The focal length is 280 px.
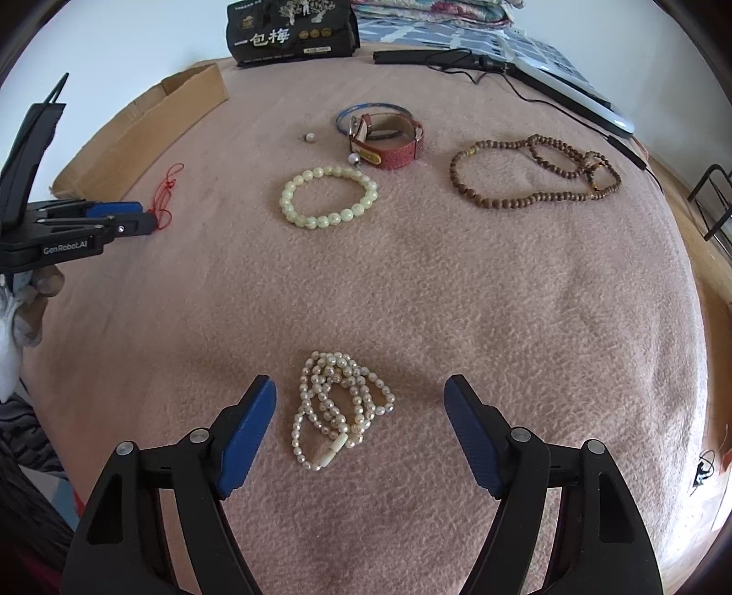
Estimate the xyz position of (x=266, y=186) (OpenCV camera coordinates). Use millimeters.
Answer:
(-69, -87, 187)

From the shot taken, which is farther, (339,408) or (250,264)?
(250,264)

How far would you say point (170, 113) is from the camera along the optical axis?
0.217 m

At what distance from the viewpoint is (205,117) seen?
0.883 feet

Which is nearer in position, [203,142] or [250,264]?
[250,264]

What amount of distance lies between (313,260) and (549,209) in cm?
17.1

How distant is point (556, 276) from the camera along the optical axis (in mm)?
142

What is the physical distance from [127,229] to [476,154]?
0.285m

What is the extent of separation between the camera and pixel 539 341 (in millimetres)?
128

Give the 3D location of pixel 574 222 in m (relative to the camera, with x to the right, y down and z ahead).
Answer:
(0.159, -0.061, 0.158)

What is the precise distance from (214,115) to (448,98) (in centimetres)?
28.8

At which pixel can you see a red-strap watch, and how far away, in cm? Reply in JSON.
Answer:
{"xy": [387, 139], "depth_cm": 20.3}

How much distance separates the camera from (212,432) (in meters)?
0.073

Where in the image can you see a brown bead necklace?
[535,171]

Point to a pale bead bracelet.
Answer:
[328, 196]

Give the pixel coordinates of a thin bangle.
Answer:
[372,109]

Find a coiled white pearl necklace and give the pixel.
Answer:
(338, 404)

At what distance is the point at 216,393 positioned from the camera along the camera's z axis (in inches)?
5.05

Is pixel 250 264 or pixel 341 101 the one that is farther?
pixel 341 101

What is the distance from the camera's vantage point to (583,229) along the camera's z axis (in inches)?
6.12

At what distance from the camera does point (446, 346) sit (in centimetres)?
13.1

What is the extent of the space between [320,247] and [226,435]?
11.5 centimetres
